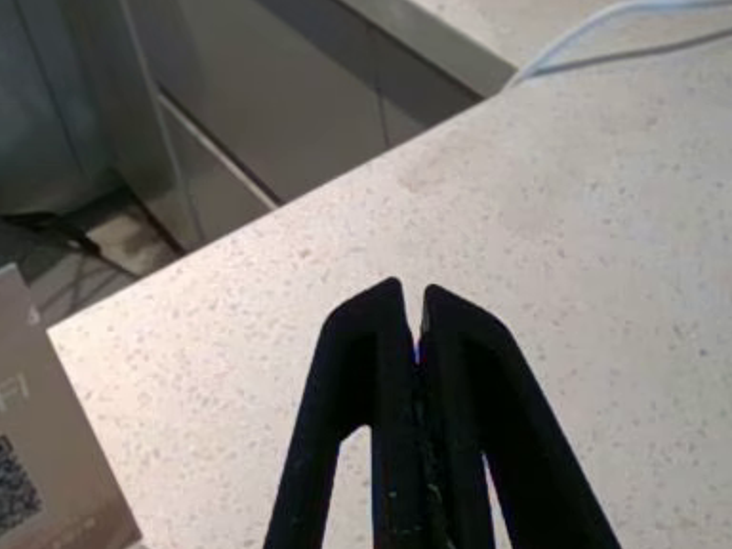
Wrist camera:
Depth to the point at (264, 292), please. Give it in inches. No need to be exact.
The point at (264, 292) sits about 24in away.

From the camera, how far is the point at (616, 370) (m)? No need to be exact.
I'd say 0.53m.

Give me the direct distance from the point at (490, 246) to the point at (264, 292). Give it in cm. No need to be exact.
Roughly 11cm.

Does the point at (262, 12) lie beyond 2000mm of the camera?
no

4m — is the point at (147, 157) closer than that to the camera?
yes

